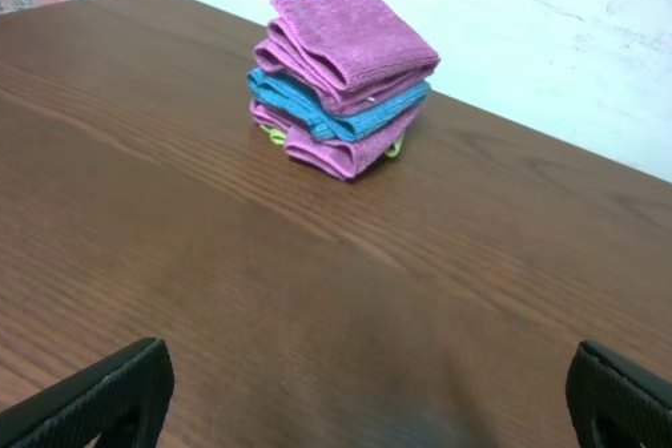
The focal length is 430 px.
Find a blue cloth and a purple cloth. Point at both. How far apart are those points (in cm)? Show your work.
Blue cloth: at (278, 91), depth: about 36.4 cm
Purple cloth: at (341, 43), depth: about 35.2 cm
Offset across the image: about 6.4 cm
Depth offset = 36.4 - 35.2 = 1.2 cm
Total distance = sqrt(offset across the image^2 + depth offset^2) = sqrt(6.4^2 + 1.2^2) = 6.5 cm
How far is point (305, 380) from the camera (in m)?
0.247
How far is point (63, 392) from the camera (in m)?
0.067
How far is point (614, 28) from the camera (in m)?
0.528
